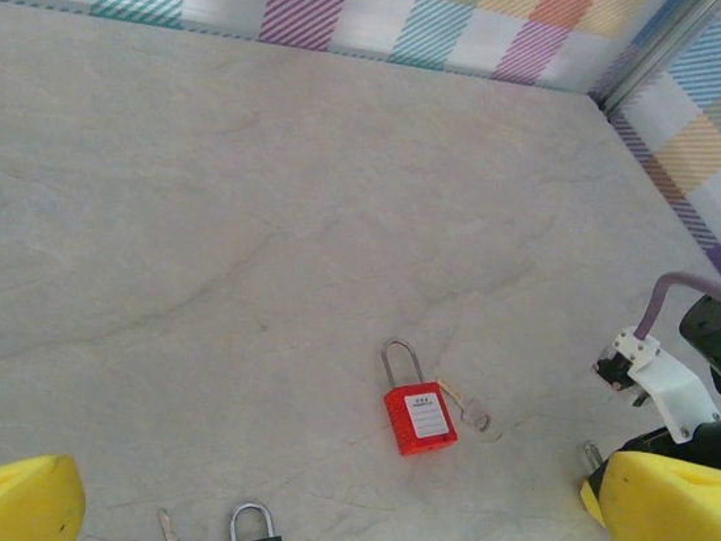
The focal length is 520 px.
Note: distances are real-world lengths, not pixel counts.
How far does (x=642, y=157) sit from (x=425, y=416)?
0.689m

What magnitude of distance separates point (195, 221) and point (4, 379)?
17.4 cm

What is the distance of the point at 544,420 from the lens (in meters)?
0.431

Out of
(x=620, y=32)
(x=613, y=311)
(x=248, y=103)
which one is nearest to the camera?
(x=248, y=103)

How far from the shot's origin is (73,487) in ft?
0.289

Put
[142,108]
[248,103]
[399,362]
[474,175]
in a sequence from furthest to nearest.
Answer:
[474,175], [248,103], [142,108], [399,362]

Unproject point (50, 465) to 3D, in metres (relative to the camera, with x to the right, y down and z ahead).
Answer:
(-0.051, 0.032, 0.081)

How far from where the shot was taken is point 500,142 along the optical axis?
2.143 feet

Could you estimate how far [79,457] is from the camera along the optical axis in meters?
0.282

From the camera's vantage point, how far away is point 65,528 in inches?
3.35

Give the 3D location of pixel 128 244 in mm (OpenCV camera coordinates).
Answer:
(-171, -19, 372)

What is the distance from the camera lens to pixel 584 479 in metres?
0.412

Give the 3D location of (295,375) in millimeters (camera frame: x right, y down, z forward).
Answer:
(-47, 75, 364)

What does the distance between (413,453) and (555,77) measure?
673 mm

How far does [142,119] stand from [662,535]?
0.470 meters

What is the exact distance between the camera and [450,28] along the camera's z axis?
26.51 inches

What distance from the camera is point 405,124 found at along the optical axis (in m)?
0.597

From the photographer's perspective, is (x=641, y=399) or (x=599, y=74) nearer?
(x=641, y=399)

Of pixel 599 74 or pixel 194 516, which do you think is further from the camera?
pixel 599 74

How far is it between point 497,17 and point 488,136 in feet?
0.544

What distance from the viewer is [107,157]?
1.339 feet

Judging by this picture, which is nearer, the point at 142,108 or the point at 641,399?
the point at 641,399
